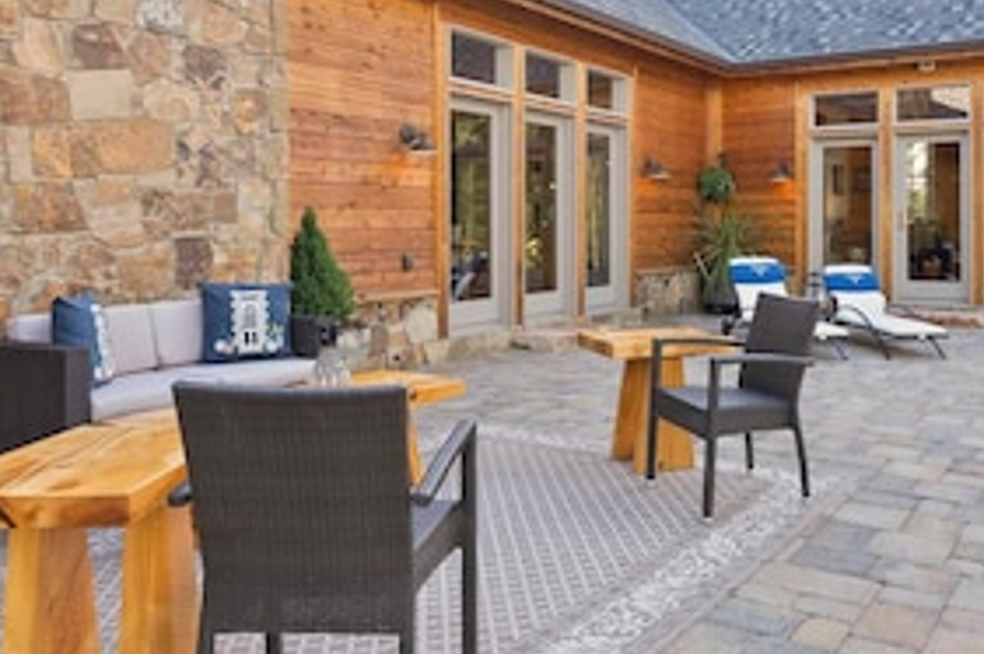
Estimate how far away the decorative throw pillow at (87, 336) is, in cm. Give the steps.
Edges: (77, 293), (95, 386)
Actual size ≈ 40.1 cm
Size in pixels = sqrt((95 - 77)^2 + (386 - 293)^2) = 95 px
Focal length ≈ 930 px
Depth = focal length * actual size / size in pixels = 930 * 40.1 / 95 = 392.6 cm
